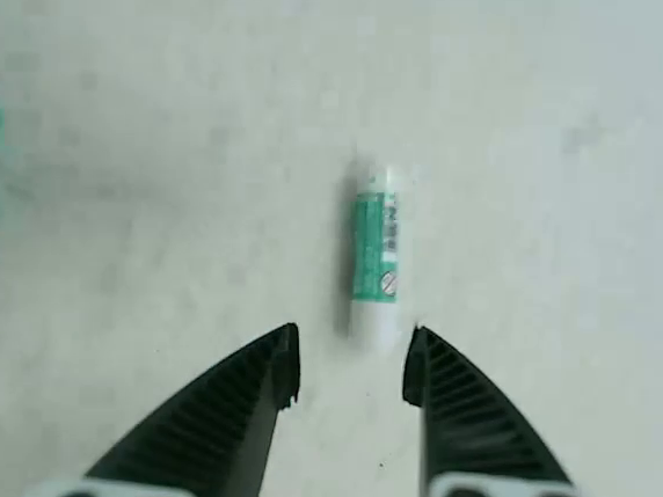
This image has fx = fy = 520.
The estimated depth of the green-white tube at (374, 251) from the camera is 232 mm.
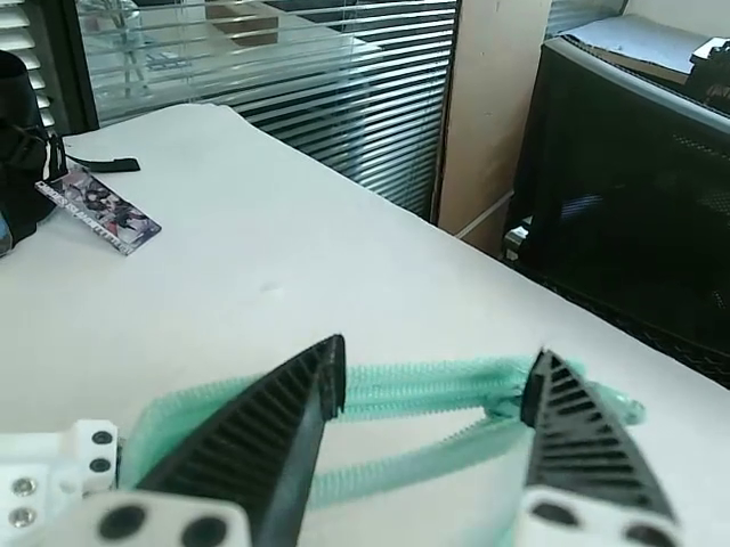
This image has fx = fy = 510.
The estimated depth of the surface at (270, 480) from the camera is 85 mm.
